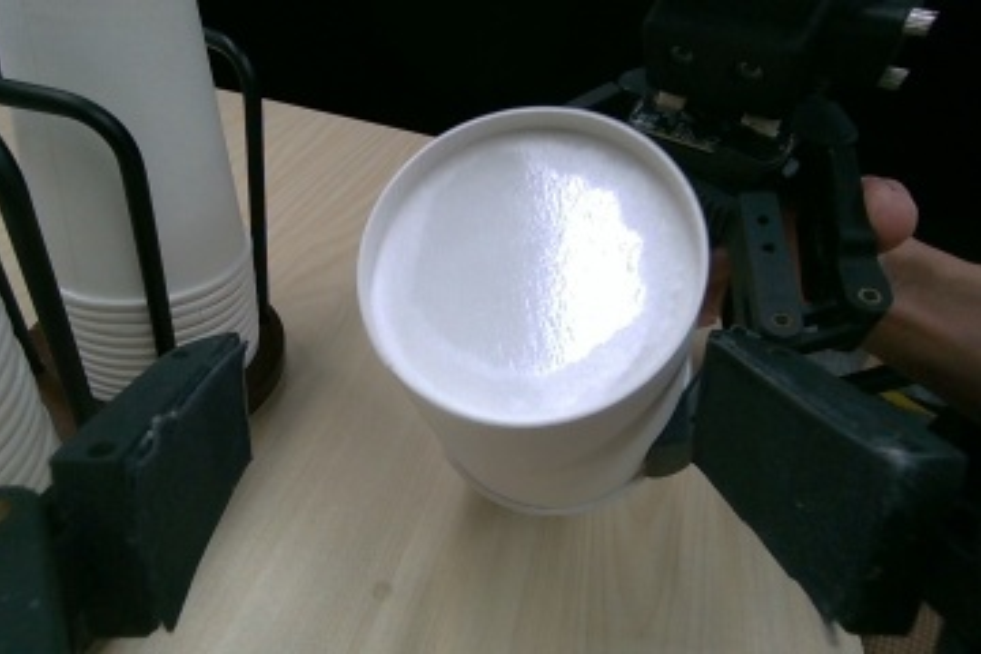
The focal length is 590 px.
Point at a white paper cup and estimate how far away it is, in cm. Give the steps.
Position in the image: (532, 257)
Edges: (409, 395), (695, 201)
Size in the image = sqrt((695 - 409)**2 + (395 - 201)**2) = 346 px
Physical size ~ 5.0 cm
Depth = focal length * physical size / size in the image = 590 * 5.0 / 346 = 8.5 cm
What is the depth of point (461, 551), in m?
0.201
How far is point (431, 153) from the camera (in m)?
0.100
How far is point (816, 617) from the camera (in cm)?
19.5
